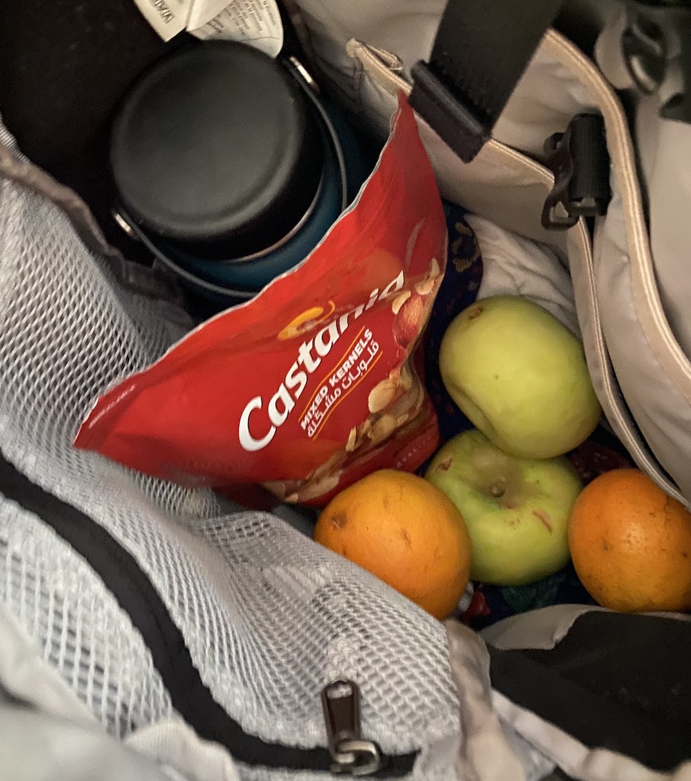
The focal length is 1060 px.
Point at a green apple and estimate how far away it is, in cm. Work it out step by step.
Pixel: (518, 377)
Opposite edges: (462, 311), (578, 444)
Apparent size = sqrt((578 - 462)^2 + (444 - 311)^2) = 176 px
True size: about 7.9 cm
Depth = focal length * true size / apparent size = 1060 * 7.9 / 176 = 47.6 cm
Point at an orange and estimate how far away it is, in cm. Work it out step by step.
Pixel: (401, 537)
Opposite edges: (340, 492), (465, 583)
Apparent size = sqrt((465 - 340)^2 + (583 - 492)^2) = 155 px
True size: about 6.5 cm
Depth = focal length * true size / apparent size = 1060 * 6.5 / 155 = 44.5 cm
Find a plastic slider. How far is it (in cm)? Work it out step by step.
Pixel: (577, 173)
Opposite edges: (566, 230), (588, 114)
Apparent size = sqrt((588 - 566)^2 + (230 - 114)^2) = 118 px
True size: about 4.3 cm
Depth = focal length * true size / apparent size = 1060 * 4.3 / 118 = 38.6 cm
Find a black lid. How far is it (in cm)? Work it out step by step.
Pixel: (217, 150)
Opposite edges: (151, 68), (284, 234)
Apparent size = sqrt((284 - 151)^2 + (234 - 68)^2) = 213 px
True size: about 8.6 cm
Depth = focal length * true size / apparent size = 1060 * 8.6 / 213 = 42.8 cm
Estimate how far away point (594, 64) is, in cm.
36.6
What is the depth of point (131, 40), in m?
0.428
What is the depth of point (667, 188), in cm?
35.3
